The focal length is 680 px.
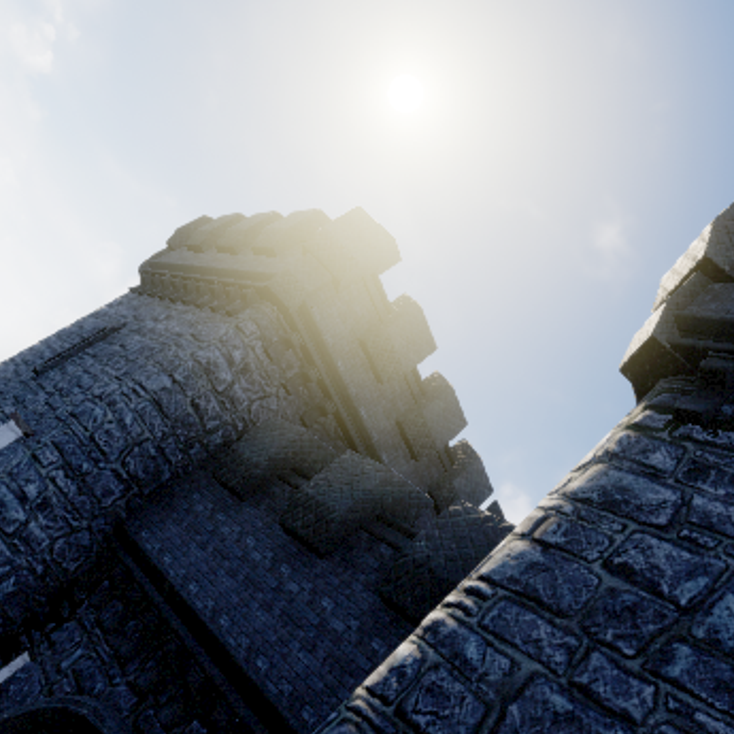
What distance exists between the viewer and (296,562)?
11.3 m

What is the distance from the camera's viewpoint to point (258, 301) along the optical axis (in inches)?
664

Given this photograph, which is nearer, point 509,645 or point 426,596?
point 509,645

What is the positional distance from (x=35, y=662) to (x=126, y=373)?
20.3ft

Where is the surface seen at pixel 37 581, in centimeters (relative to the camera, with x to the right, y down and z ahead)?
(-663, 435, 1414)

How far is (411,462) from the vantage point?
1871 centimetres

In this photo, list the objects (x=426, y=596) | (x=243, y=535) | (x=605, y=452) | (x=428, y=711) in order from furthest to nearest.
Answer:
(x=243, y=535) → (x=426, y=596) → (x=605, y=452) → (x=428, y=711)

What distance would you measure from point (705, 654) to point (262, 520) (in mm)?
9015

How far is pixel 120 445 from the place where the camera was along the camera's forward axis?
14646mm

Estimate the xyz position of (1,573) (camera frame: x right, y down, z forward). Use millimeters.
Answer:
(-7132, 4049, 13731)

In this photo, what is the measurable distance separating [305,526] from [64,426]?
623cm

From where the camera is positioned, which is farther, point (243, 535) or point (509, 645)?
point (243, 535)

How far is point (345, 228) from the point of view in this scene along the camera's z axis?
16.5 meters

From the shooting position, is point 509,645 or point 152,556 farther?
point 152,556

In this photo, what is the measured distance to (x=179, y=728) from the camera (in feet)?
32.7

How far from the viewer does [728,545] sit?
5.61 m

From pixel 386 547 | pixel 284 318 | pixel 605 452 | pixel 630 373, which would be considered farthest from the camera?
pixel 284 318

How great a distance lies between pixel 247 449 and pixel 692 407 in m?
9.37

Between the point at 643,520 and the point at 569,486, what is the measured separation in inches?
37.5

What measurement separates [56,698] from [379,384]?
31.8 ft

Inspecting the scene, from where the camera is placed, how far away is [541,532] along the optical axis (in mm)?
6592

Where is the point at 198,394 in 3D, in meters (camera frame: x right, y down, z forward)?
(-3.73, 0.63, 15.45)

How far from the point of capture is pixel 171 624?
11.4 meters
